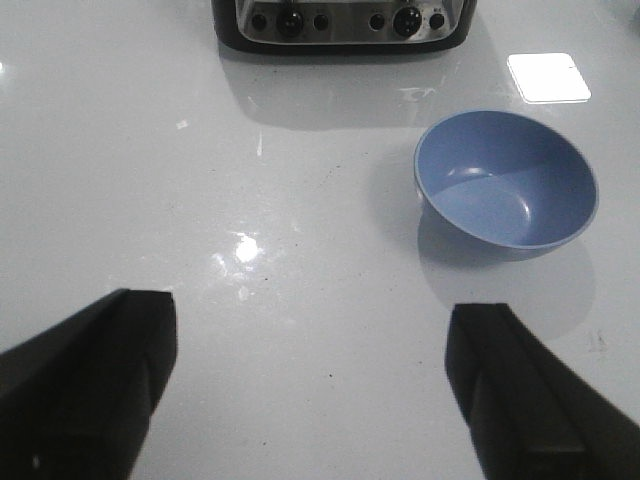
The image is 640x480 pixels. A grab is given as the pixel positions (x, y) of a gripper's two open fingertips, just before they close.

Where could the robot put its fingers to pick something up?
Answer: [[409, 245], [450, 211]]

